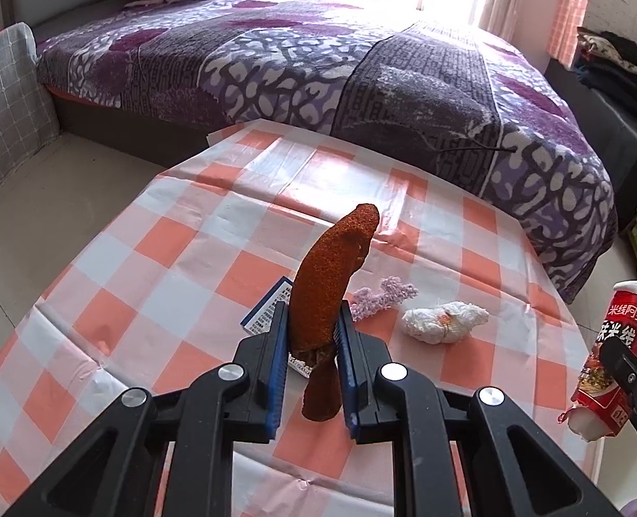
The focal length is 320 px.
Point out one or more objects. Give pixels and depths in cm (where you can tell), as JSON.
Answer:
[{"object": "crumpled white tissue", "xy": [445, 321], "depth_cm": 26.8}, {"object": "cup", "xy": [634, 343]}, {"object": "printed packet", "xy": [267, 313]}, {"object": "pale purple scrap", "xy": [383, 297], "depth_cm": 29.1}, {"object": "checked table", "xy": [127, 274], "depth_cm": 28.7}, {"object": "orange-brown peel strip", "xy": [331, 279], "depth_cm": 11.0}]

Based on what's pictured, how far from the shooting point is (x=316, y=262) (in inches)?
4.39

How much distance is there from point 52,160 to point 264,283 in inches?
41.18

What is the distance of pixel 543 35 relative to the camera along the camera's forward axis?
4.554ft

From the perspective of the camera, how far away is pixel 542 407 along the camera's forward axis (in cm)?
24.0

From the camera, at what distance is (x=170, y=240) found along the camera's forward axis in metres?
0.320

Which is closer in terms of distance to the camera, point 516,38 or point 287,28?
point 287,28

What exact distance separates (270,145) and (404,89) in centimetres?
22.9

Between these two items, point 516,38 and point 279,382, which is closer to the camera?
point 279,382

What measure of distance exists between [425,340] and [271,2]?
1323 millimetres

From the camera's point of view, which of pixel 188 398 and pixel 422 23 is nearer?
pixel 188 398

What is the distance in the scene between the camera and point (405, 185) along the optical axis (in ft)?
1.351

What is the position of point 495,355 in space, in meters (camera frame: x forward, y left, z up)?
(0.276, -0.178, -0.101)

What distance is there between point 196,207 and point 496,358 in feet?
1.206

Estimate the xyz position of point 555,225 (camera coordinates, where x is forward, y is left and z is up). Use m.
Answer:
(0.414, -0.390, 0.046)

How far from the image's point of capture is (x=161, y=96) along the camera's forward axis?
1.837 feet

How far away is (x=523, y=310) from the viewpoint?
310 millimetres

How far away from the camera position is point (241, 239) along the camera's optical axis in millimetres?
328
